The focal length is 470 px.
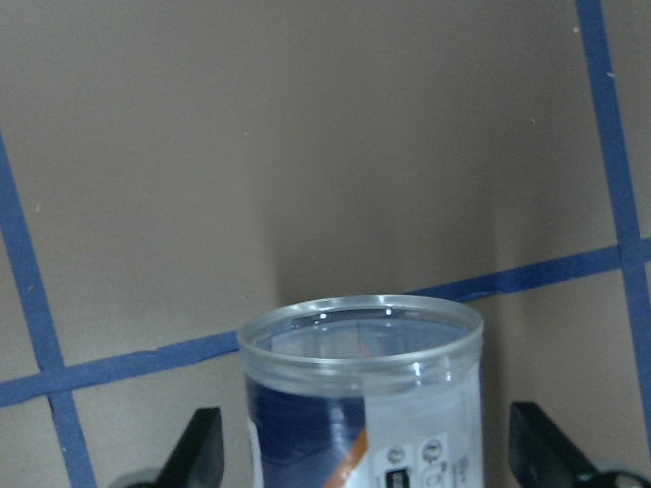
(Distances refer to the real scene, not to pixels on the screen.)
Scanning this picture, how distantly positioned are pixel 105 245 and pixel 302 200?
79 mm

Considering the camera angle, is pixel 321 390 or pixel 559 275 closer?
pixel 321 390

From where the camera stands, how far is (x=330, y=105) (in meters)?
0.18

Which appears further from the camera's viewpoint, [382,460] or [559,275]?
[559,275]

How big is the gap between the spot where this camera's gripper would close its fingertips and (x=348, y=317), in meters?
0.04

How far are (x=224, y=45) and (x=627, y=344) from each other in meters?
0.20

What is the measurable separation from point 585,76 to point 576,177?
0.132 ft

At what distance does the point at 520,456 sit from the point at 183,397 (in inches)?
4.95

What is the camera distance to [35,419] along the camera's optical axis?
0.19 m

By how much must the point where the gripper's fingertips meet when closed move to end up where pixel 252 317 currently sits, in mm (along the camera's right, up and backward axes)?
(-42, 29, -29)

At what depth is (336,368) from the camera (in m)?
0.12

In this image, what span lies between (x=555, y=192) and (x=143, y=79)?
169 millimetres

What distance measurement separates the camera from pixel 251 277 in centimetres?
18.8

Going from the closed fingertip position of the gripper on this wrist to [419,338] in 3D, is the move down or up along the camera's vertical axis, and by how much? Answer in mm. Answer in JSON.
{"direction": "up", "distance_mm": 21}

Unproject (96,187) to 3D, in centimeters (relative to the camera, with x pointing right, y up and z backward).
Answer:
(-8.9, 2.3, -18.2)

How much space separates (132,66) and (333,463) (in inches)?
6.18

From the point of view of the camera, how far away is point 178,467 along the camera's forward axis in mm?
113

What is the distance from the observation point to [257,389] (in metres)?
0.13

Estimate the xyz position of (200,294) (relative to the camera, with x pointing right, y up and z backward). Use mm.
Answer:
(-50, -19, -187)

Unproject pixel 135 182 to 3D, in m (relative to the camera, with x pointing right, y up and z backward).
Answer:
(-0.074, 0.025, -0.183)

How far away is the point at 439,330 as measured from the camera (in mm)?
191

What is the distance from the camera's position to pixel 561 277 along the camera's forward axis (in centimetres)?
19.4

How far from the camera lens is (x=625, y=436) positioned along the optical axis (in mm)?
201

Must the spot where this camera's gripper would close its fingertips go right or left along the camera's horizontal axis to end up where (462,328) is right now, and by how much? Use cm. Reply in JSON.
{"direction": "right", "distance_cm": 4.3}

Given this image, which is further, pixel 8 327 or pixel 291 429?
pixel 8 327
